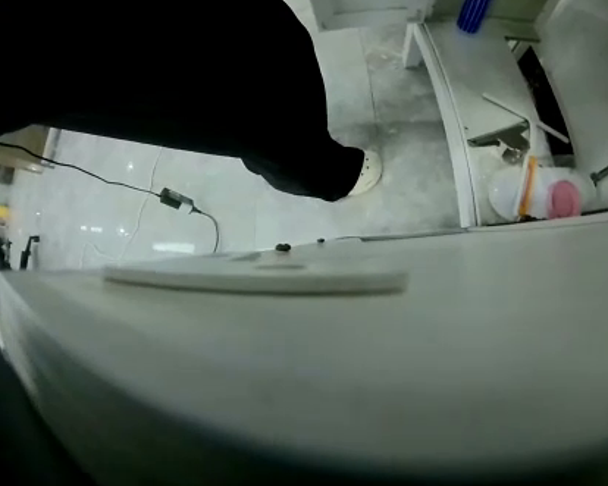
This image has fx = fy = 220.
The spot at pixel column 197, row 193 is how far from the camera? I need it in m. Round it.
It's 0.80 meters away.
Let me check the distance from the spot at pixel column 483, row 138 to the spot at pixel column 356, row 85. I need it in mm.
approx 479 millimeters
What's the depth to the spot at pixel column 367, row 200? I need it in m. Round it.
Roughly 0.65 meters.
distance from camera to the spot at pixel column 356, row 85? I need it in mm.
The depth is 634 millimeters.
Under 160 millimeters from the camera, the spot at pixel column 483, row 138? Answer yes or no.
No
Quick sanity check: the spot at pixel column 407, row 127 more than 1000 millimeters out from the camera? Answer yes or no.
No
